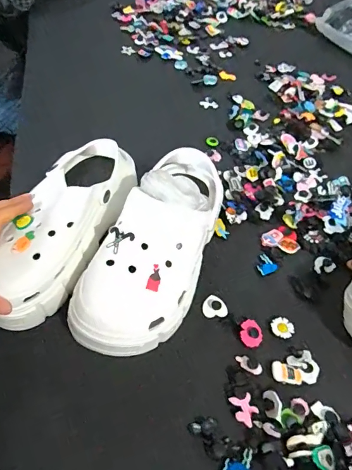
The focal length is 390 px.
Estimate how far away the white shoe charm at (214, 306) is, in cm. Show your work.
Edges: (201, 309), (227, 309)
Real size ≈ 3.0 cm
Size in the image = 227 − 201 = 26 px
Depth = focal length × real size / size in the image = 390 × 3.0 / 26 = 45.0 cm
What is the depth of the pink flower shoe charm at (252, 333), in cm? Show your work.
Edges: (251, 319), (251, 348)
Real size ≈ 3.2 cm
Size in the image = 348 − 319 = 29 px
Depth = focal length × real size / size in the image = 390 × 3.2 / 29 = 43.0 cm
